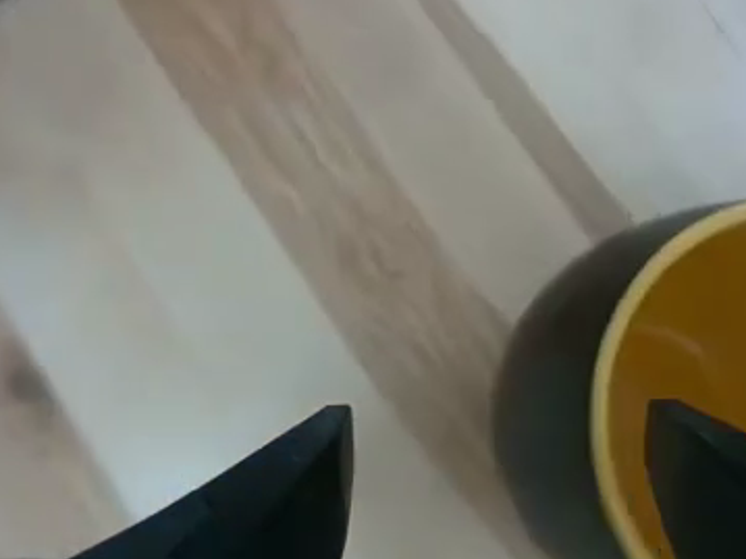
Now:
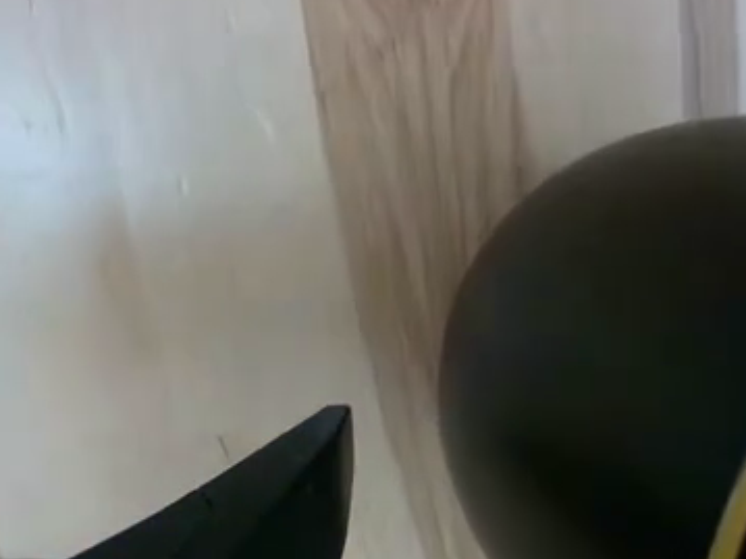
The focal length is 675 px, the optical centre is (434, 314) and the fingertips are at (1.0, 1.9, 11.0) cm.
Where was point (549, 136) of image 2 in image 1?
[503, 298]
